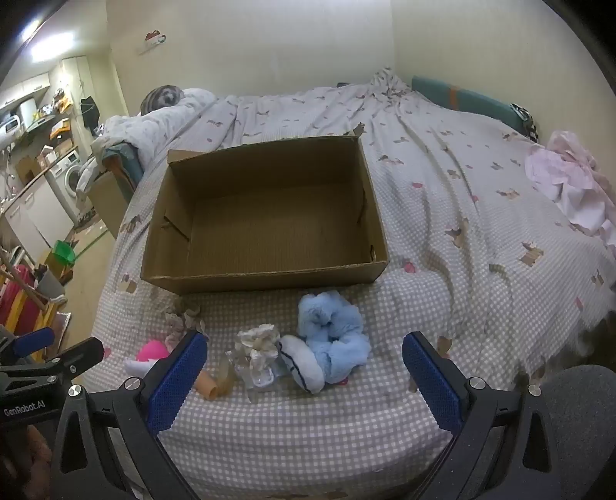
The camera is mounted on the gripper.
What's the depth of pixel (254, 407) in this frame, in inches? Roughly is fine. Roughly 8 in from the viewpoint.
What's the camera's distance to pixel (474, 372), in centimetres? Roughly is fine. It's about 19 cm away.
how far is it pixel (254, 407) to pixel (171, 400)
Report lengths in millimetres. About 161 mm.
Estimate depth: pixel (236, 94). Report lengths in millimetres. Its depth is about 1311 mm.
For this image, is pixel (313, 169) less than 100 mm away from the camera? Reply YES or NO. NO
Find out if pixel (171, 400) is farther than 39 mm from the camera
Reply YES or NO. YES
